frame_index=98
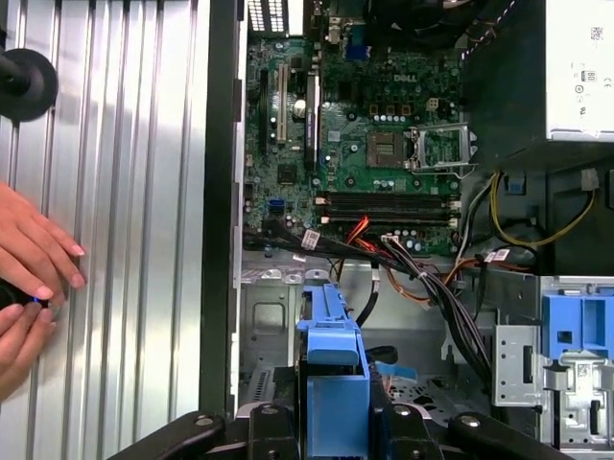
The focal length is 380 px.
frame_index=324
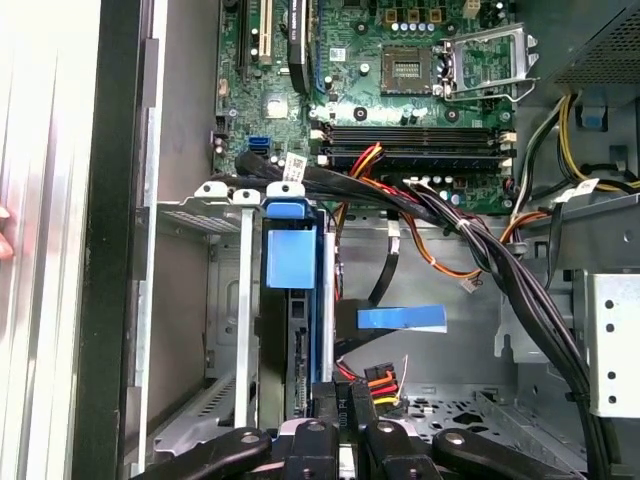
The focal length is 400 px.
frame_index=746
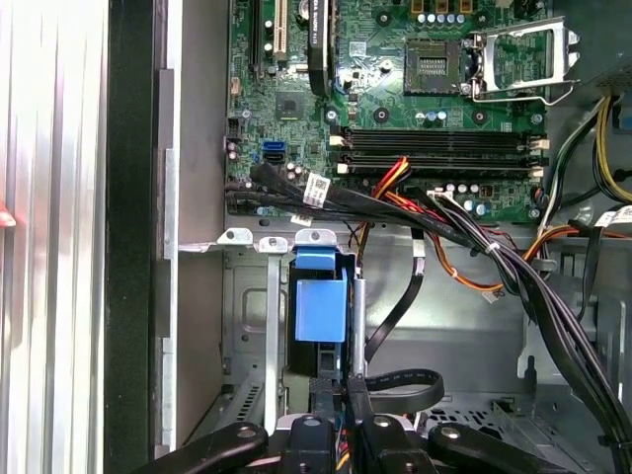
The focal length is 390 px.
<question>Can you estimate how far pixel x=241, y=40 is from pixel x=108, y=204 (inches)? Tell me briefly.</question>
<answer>Roughly 8.2 inches.</answer>
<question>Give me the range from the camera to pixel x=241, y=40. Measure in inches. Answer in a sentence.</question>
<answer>It's 11.9 inches away.</answer>
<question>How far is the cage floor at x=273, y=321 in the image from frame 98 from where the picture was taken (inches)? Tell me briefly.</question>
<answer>17.0 inches.</answer>
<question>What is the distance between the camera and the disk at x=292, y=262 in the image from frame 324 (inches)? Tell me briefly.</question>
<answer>Estimated at 7.0 inches.</answer>
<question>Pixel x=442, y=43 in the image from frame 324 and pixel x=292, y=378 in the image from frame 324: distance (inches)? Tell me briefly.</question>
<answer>Somewhere around 11.5 inches.</answer>
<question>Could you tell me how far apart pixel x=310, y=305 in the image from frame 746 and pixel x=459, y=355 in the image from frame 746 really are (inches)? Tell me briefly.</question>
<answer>Roughly 8.1 inches in a straight line.</answer>
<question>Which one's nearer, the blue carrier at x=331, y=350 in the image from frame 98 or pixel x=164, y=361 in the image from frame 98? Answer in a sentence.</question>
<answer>The blue carrier at x=331, y=350 in the image from frame 98 is nearer the lens.</answer>
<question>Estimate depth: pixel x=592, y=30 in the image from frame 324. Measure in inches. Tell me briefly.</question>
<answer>Roughly 9.3 inches from the viewpoint.</answer>
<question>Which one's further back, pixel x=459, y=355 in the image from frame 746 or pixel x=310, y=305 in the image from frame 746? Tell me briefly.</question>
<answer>Farther: pixel x=459, y=355 in the image from frame 746</answer>
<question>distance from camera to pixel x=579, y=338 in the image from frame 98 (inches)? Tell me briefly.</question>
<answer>Estimated at 10.8 inches.</answer>
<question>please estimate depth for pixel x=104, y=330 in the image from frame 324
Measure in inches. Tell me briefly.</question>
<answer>Looks like 6.3 inches.</answer>
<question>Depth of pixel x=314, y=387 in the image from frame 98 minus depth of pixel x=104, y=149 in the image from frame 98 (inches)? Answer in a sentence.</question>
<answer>That's about -12.3 inches.</answer>
